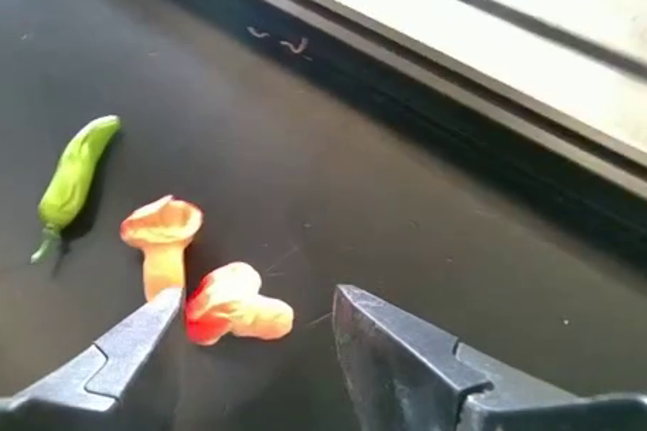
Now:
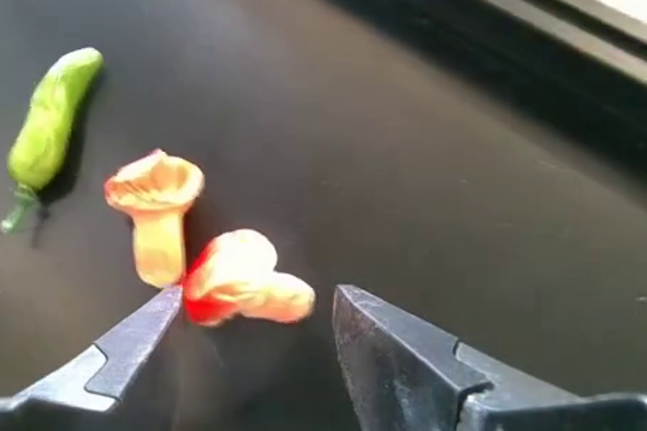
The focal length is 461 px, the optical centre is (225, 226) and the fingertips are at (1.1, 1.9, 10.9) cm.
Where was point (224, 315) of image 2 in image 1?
[218, 334]
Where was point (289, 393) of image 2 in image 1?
[275, 402]
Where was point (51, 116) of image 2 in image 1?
[78, 168]
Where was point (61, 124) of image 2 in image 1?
[85, 174]
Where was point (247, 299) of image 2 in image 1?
[238, 316]
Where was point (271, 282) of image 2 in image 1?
[258, 304]
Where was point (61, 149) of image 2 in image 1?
[84, 195]
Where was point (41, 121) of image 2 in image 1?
[69, 171]
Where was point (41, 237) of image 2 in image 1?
[61, 268]
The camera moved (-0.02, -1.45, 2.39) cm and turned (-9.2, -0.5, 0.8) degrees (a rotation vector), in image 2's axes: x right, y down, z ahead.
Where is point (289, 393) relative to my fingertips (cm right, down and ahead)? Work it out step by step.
In image 1: (275, 402)
Lens distortion: small
With the camera's turn undone = (275, 402) rotated by (9.2, 0.5, -0.8) degrees = (279, 321)
Parallax in y = 321 − 393 = -72 px
Pixels from centre = 321 − 226 = 95 px
Depth = (focal length × move down − pixels from centre × move ahead) / parallax = (461 × (-1.45) − 95 × 2.39) / (-72) = (-668.45 − 227.05) / (-72) = -895.5 / (-72) = 12.4 cm
Right of the camera = (x − centre x) × depth / focal length = (289 − 225) × 12.4 / 461 = 1.7 cm
Down from the camera = (y − centre y) × depth / focal length = (393 − 226) × 12.4 / 461 = 4.5 cm
Offset = (right, down, depth) − fingertips = (1.7, 4.5, 12.4) − (1.1, 1.9, 10.9) = (0.6, 2.6, 1.5) cm
Between the fingers? no
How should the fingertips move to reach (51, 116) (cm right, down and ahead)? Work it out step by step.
In image 1: (78, 168)
Lens distortion: small
With the camera's turn undone = (78, 168) rotated by (9.2, 0.5, -0.8) degrees = (76, 93)
Parallax in x = 76 − 51 = 25 px
Pixels from centre = 76 − 225 = -149 px
Depth = (focal length × move right − pixels from centre × move ahead) / parallax = (461 × (-0.02) − (-149) × 2.39) / 25 = (-9.22 − (-356.11)) / 25 = 346.89 / 25 = 13.9 cm
Right of the camera = (x − centre x) × depth / focal length = (51 − 225) × 13.9 / 461 = -5.2 cm
Down from the camera = (y − centre y) × depth / focal length = (116 − 226) × 13.9 / 461 = -3.3 cm
Offset = (right, down, depth) − fingertips = (-5.2, -3.3, 13.9) − (1.1, 1.9, 10.9) = (-6.3, -5.2, 3.0) cm
Between the fingers? no
